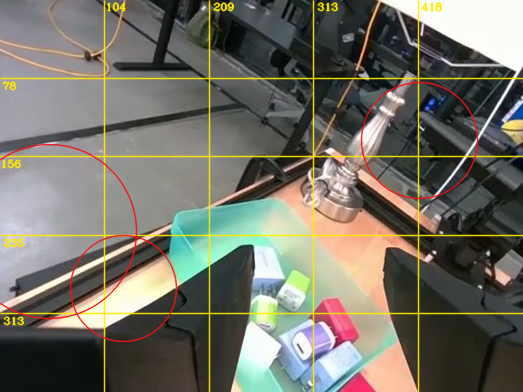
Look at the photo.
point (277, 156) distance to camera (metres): 2.63
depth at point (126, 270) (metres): 0.40
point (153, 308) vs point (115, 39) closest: point (153, 308)
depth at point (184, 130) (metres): 2.39
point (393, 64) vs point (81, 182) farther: point (393, 64)
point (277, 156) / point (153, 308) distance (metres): 2.59
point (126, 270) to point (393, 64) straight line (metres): 3.56
